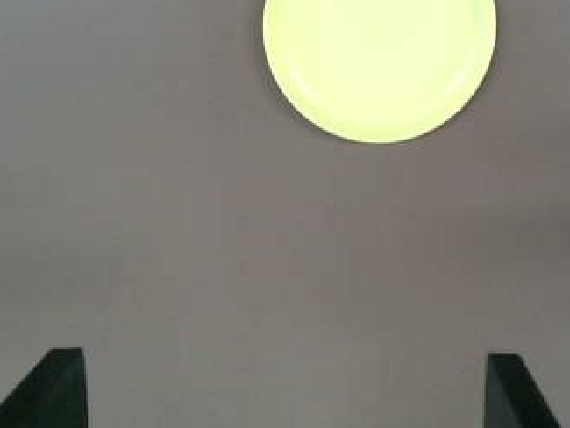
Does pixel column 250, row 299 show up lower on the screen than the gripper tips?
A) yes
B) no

B)

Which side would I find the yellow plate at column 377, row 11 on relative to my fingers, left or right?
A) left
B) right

B)

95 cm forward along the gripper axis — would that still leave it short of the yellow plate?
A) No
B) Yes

A)

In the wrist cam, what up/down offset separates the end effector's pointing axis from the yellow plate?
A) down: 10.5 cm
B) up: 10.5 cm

B)

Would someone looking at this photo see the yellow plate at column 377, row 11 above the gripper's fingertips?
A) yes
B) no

A)

